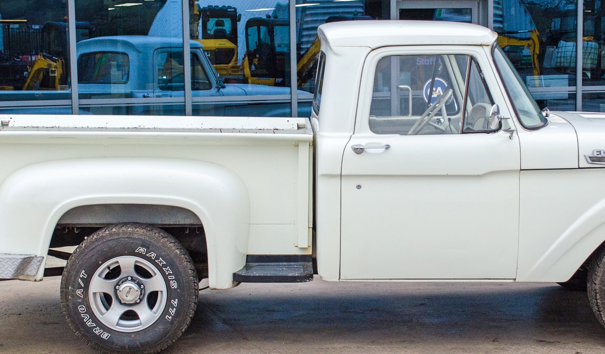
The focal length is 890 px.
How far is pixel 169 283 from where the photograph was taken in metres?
5.42

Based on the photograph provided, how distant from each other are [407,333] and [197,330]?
146 centimetres

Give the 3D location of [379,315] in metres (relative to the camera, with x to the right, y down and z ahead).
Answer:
(0.57, 1.03, 6.60)

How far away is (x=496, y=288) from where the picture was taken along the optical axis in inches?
292

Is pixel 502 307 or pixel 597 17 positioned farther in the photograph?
pixel 597 17

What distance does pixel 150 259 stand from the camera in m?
5.41

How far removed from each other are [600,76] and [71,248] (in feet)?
22.4

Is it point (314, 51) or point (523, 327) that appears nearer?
point (523, 327)

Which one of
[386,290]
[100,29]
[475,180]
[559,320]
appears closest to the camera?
[475,180]

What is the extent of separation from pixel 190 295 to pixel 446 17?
21.6ft

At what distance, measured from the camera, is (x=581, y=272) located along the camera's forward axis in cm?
666

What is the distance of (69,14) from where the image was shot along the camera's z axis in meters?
9.83

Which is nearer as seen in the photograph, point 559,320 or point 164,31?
point 559,320

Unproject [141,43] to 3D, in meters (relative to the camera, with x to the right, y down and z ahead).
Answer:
(-1.78, -1.47, 10.10)

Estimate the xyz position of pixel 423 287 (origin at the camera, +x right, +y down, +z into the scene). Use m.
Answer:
(1.03, 0.94, 7.55)

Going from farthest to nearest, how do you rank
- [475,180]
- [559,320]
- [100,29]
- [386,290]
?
[100,29] > [386,290] > [559,320] > [475,180]

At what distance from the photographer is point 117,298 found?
550 centimetres

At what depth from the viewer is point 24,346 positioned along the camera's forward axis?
5.94m

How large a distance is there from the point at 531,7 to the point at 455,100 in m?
5.93

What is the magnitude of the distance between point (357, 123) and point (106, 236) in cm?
166

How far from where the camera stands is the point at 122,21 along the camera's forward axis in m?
10.0

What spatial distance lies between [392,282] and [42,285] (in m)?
3.05

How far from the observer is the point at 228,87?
10.3 meters
